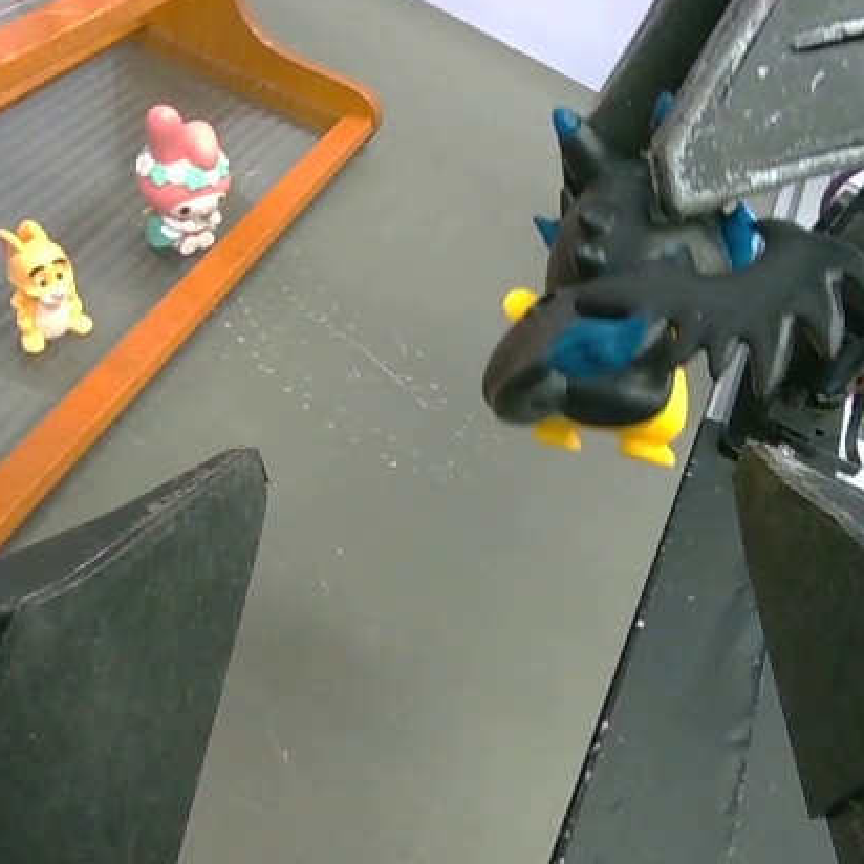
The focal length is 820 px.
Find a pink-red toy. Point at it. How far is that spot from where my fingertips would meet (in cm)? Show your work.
Where the fingertips would meet: pixel (496, 468), depth ≈ 14.9 cm
Pink-red toy: pixel (179, 166), depth ≈ 38.2 cm
Forward = object depth - fingertip depth = 38.2 - 14.9 = 23.3 cm
Right of the fingertips ≈ -14.7 cm
Down from the fingertips ≈ -11.1 cm
Distance = √(forward² + right² + down²) = √(23.3² + (-14.7)² + (-11.1)²) = 29.7 cm
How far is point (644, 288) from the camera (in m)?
0.133
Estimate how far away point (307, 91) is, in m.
0.543
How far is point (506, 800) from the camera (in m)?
0.311
